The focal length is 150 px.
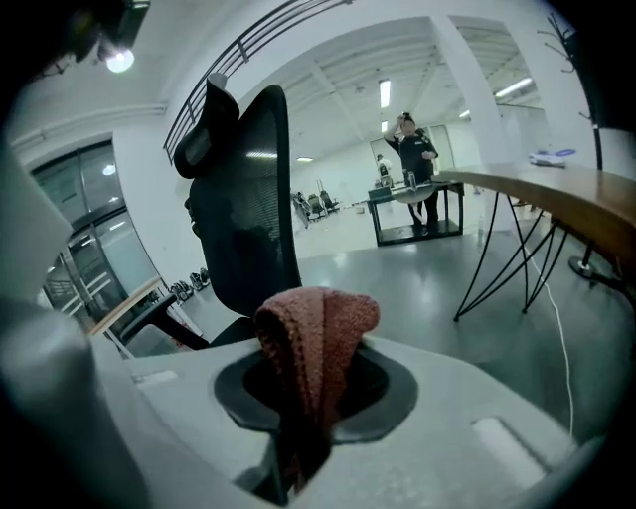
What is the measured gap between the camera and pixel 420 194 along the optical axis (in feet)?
4.168

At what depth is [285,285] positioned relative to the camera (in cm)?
28.5

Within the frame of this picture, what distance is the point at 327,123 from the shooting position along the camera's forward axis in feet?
10.147

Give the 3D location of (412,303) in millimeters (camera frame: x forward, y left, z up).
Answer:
(825, -575, -292)

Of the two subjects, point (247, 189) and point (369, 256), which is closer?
point (247, 189)

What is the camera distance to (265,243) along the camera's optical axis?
11.22 inches

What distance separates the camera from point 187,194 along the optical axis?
2.888m

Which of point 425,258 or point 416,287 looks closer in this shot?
point 416,287

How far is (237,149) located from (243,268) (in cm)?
27.6

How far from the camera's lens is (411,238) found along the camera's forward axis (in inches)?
57.78

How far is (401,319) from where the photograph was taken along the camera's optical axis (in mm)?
767

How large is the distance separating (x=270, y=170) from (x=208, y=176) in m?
0.259

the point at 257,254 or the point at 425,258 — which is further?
the point at 425,258

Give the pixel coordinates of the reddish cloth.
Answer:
[315, 333]

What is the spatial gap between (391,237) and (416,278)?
2.441 ft

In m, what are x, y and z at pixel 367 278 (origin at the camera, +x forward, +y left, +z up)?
(1.236, -0.399, -0.188)

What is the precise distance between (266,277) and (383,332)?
2.399 feet

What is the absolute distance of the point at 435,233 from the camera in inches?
53.36
